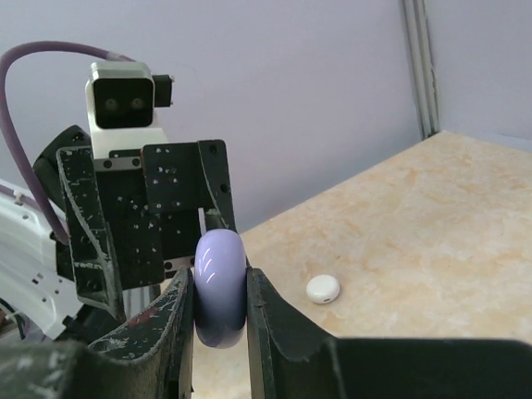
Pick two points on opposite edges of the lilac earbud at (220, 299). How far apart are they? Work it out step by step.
Actual size ≈ 4.5 cm
Edge pixels: (220, 229), (220, 347)
Size in the image = 347 - 229 = 118 px
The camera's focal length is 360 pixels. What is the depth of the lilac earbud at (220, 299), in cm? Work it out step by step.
Depth = focal length × actual size / size in the image = 360 × 4.5 / 118 = 13.7 cm
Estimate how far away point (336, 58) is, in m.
0.741
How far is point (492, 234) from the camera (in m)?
0.510
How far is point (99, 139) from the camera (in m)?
0.252
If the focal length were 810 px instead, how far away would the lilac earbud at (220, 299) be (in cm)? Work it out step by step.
Depth = focal length × actual size / size in the image = 810 × 4.5 / 118 = 30.9 cm
